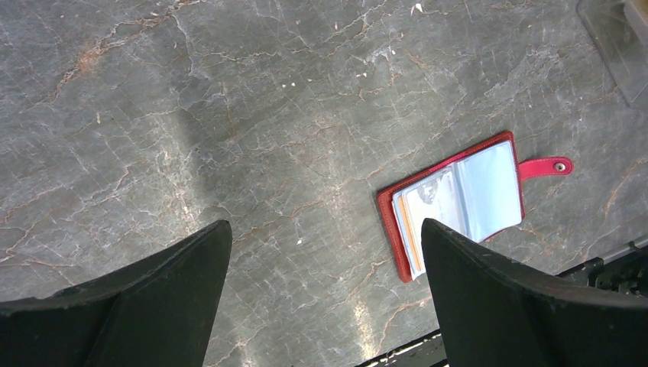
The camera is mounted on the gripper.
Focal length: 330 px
farther from viewpoint point (205, 297) vs point (613, 317): point (205, 297)
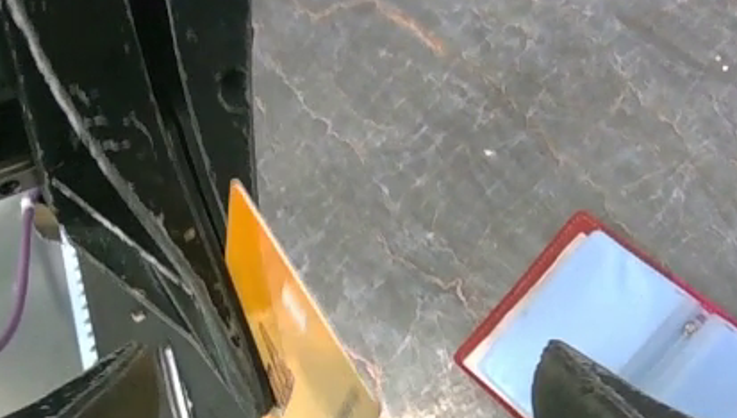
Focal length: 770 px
farther from viewpoint point (559, 195) vs point (291, 41): point (291, 41)
